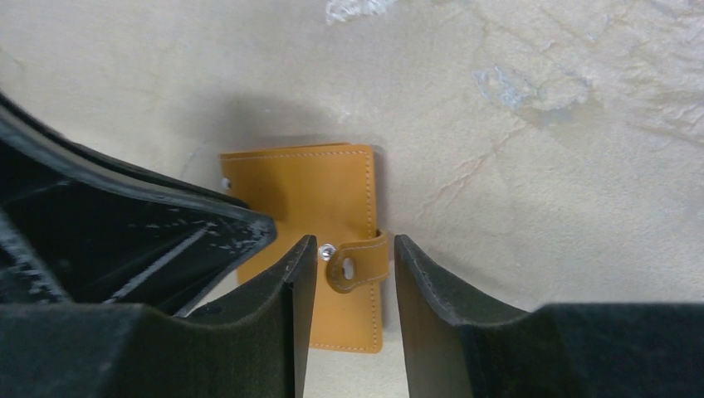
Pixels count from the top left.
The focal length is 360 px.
> For this image, determine the depth of the spot at pixel [286, 371]. [centimeters]
8.5
> the depth at the spot at pixel [408, 208] (centimeters)?
17.6
> Does the spot at pixel [98, 377] appear closer to the camera than the spot at pixel [646, 156] in this picture? Return a boolean.
true
> Guess how far the spot at pixel [266, 382] is from the lens. [centimeters]
6.7
> In this picture, how far from the camera is the spot at pixel [588, 104] (centimeters)?
14.8
